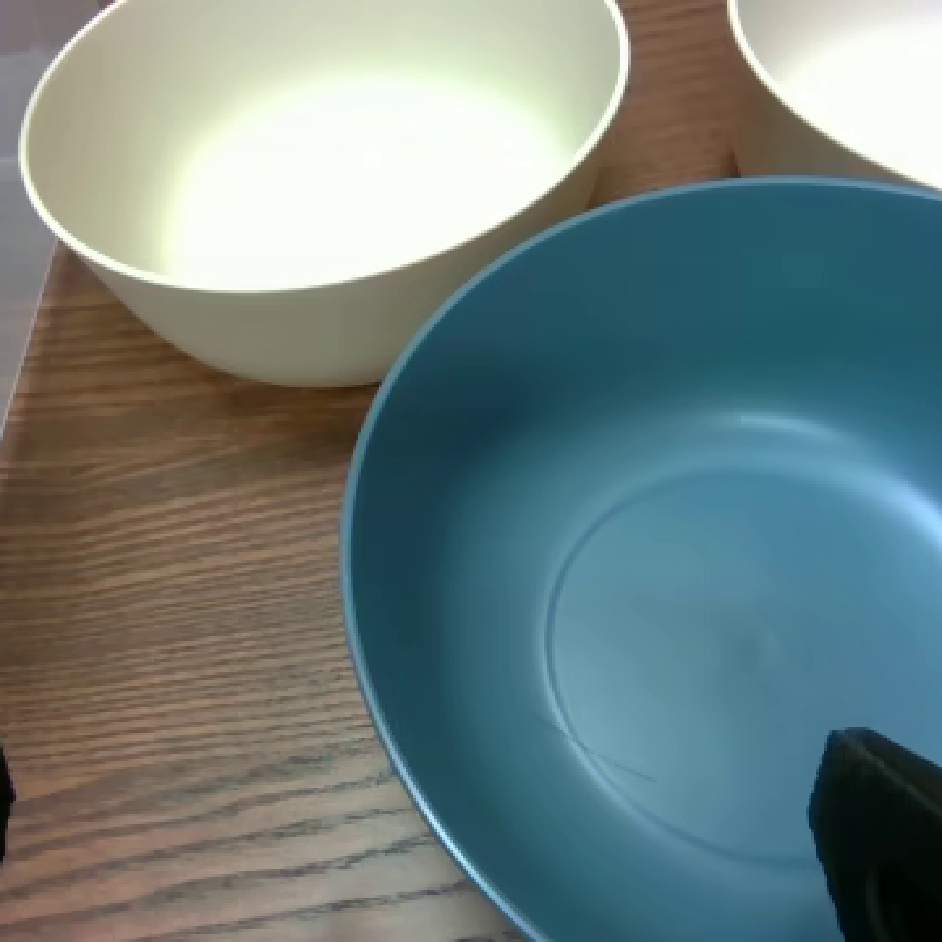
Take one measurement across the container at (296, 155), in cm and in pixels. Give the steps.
Physical size: about 14.2 cm
Opposite edges: (32, 193), (590, 193)
Apparent size = 590 - 32 = 558 px
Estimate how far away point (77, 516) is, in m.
0.24
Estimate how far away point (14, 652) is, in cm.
21.5
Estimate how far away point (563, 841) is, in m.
0.17
